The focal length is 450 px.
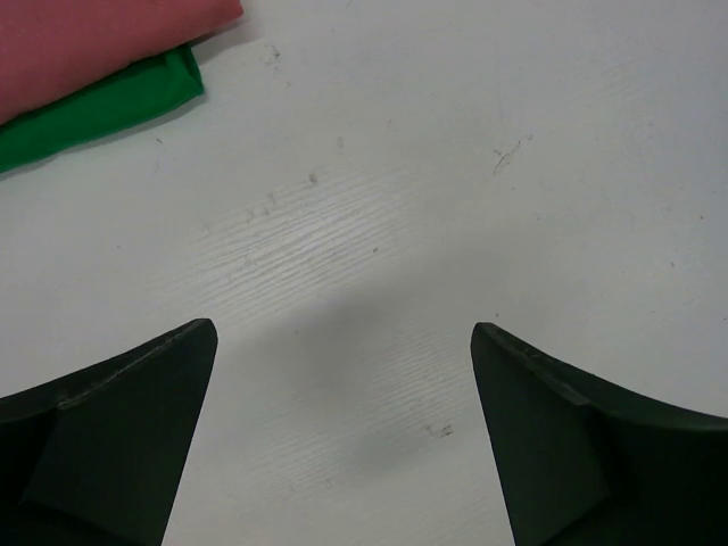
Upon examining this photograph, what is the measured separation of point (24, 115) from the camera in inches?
10.15

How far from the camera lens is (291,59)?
29.3 cm

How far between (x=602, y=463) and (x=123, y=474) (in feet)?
0.31

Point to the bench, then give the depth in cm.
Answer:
(455, 171), 29.8 cm

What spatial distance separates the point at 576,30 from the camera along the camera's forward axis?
30.2cm

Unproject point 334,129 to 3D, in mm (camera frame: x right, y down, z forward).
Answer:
(-16, -100, 294)

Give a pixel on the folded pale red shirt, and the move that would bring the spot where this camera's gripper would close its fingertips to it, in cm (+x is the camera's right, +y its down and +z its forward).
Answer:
(91, 46), offset (-14.1, -14.5, 9.1)

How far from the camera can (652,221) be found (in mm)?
304

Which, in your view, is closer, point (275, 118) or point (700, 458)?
point (700, 458)

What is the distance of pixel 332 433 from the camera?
0.960 feet

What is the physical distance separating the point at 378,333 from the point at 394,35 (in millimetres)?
200

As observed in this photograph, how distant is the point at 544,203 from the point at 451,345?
0.379 ft

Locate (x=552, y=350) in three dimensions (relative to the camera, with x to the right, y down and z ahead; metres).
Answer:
(0.131, 0.048, 0.300)

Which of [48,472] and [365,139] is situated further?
[365,139]

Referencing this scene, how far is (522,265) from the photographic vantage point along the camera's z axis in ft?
0.98

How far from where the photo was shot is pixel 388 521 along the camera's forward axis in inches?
11.56

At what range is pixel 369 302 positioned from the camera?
29.4 cm

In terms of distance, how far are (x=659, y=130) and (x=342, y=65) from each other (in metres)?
0.22

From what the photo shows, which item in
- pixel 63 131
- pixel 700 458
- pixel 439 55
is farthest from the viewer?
pixel 439 55

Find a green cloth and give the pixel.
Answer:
[102,108]
